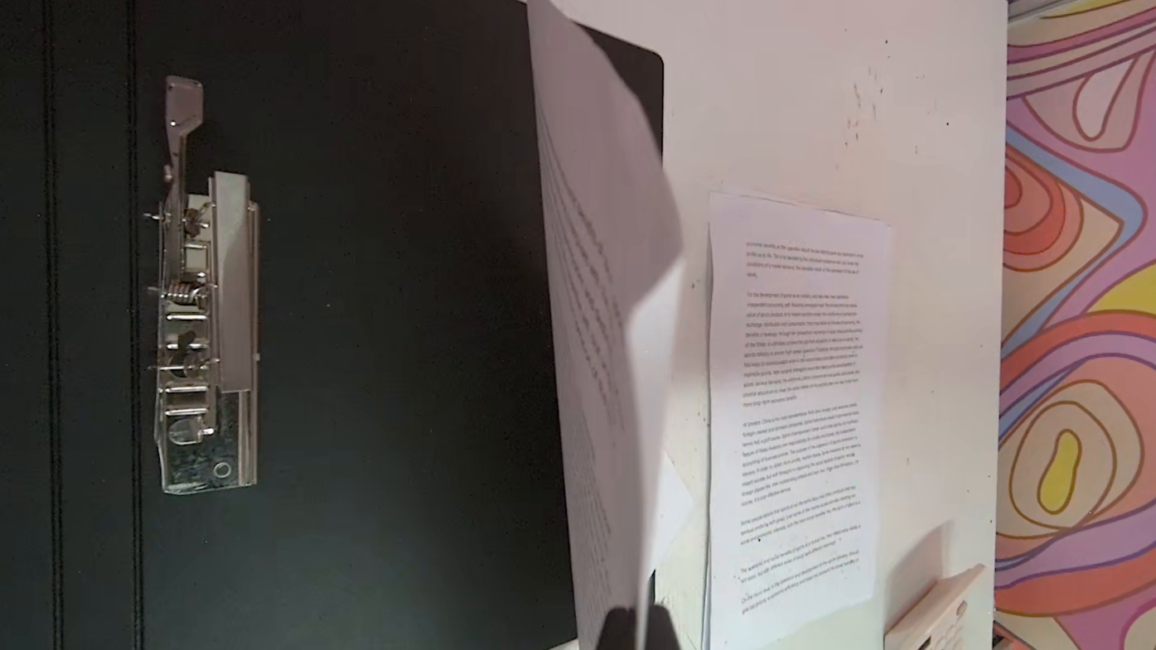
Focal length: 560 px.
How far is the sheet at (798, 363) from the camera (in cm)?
39.5
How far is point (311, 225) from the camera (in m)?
0.22
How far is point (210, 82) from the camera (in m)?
0.20
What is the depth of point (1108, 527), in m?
0.61
